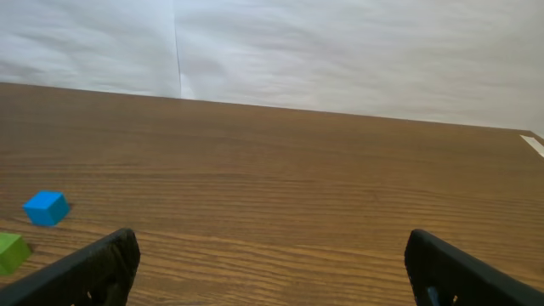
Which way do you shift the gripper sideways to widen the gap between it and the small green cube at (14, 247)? right
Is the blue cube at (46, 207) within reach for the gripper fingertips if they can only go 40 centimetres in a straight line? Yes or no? yes
